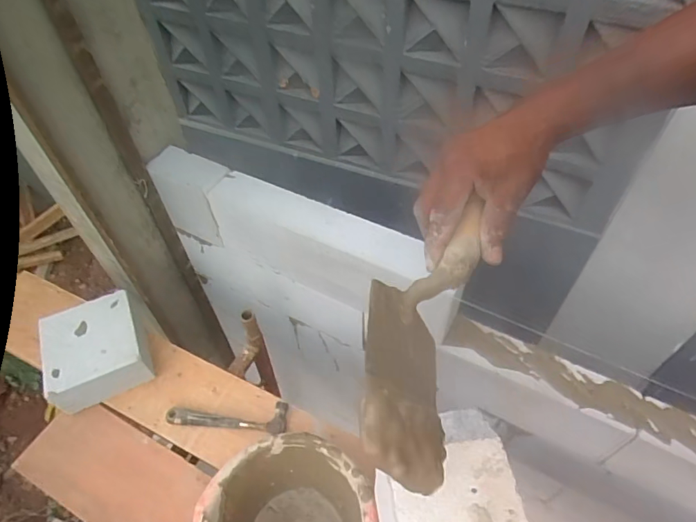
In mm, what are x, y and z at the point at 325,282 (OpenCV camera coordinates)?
(-55, 53, 1168)

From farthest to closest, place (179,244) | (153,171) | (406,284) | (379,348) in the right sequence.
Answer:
(179,244) > (153,171) > (406,284) > (379,348)

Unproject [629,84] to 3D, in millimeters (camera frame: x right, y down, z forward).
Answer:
(212, -133, 364)

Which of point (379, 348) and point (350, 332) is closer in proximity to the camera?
point (379, 348)

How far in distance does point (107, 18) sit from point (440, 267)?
1.191 m

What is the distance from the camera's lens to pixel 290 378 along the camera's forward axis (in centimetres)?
167.8

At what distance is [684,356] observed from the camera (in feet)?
5.396

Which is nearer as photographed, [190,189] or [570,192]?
[190,189]

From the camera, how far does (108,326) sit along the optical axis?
112.0 centimetres

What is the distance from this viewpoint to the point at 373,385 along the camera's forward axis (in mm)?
303

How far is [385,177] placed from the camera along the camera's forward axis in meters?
1.717

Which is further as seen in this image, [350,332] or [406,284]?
[350,332]

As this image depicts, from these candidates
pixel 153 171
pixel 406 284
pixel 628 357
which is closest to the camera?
pixel 406 284

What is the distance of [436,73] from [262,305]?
82.8 centimetres

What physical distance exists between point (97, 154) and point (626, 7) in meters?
1.197

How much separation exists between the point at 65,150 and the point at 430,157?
103.8 centimetres

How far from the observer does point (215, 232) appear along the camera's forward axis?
1304 millimetres

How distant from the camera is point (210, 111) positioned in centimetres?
195.3

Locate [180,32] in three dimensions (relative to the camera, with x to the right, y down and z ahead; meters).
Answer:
(-0.612, -0.834, 1.762)

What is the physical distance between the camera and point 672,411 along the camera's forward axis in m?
0.985

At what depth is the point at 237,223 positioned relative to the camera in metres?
1.219

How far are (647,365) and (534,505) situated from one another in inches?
26.33
